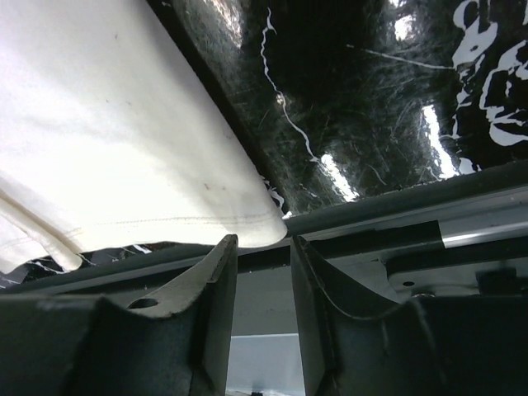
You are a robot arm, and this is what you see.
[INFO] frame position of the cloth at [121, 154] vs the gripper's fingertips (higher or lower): Higher.
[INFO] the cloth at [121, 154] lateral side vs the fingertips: Left.
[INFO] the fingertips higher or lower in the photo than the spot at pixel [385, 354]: Higher.
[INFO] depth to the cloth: 13 cm.
